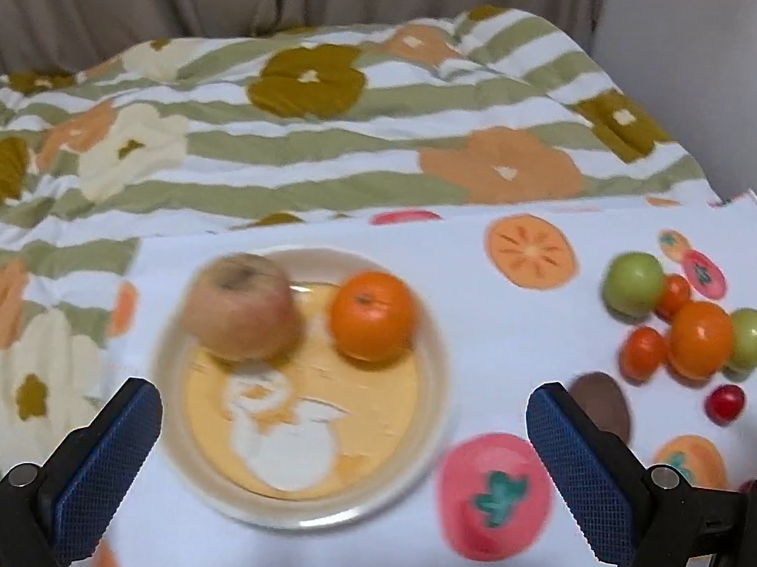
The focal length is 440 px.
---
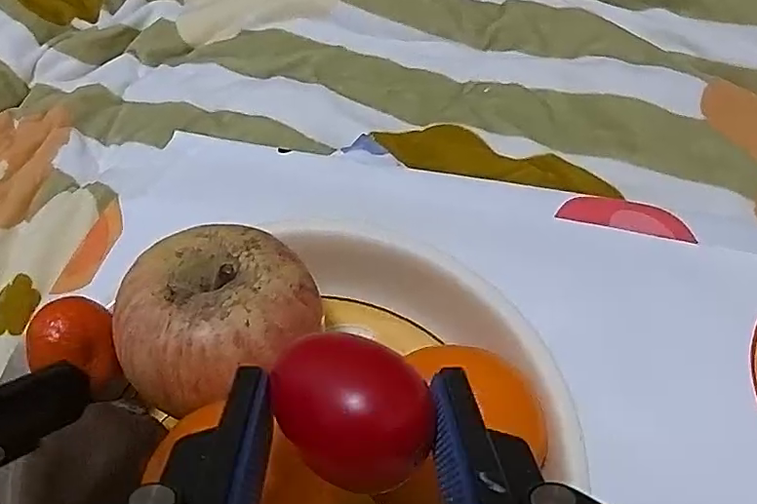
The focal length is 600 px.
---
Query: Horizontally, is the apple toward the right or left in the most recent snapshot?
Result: left
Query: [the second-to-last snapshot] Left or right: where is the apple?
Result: right
